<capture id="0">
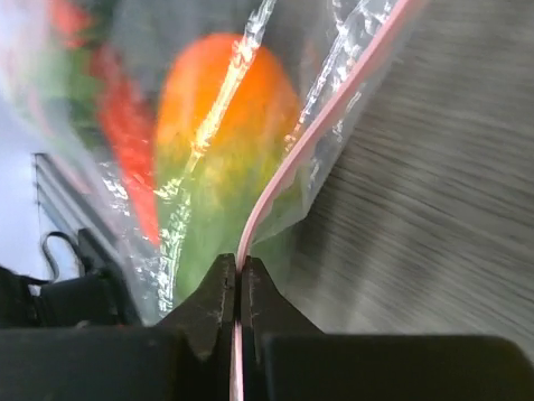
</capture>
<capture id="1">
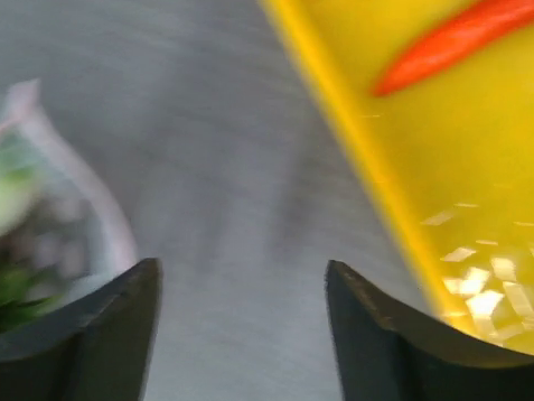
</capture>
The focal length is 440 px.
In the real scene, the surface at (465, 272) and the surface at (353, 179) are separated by 9.4 cm, point to point.
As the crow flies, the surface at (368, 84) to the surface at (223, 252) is 15.5 cm.
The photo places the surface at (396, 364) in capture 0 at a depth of 3.4 cm.
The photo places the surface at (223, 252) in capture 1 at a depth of 32.5 cm.
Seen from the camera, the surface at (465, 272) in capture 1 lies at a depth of 28.5 cm.
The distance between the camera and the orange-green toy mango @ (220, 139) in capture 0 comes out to 16.2 cm.
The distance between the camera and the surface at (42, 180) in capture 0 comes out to 59.3 cm.
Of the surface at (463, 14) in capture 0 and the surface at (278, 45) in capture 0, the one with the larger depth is the surface at (278, 45) in capture 0.
